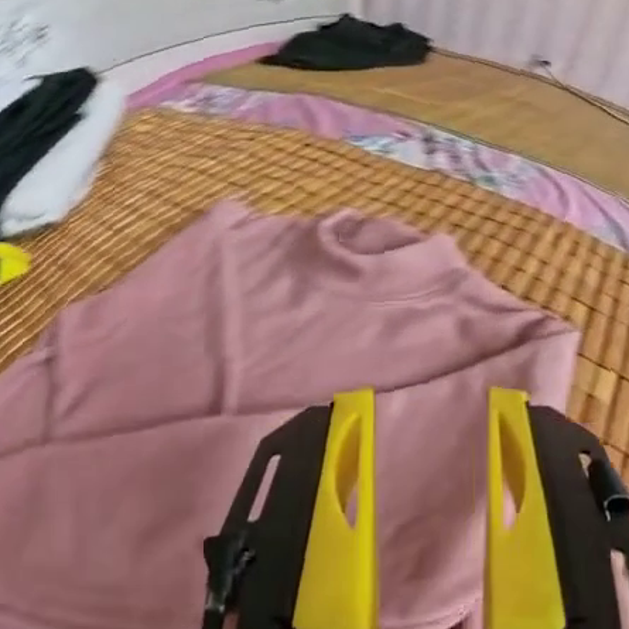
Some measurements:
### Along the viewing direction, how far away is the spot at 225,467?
0.27m

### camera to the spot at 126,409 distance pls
0.32m

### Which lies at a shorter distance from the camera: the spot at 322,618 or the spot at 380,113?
the spot at 322,618

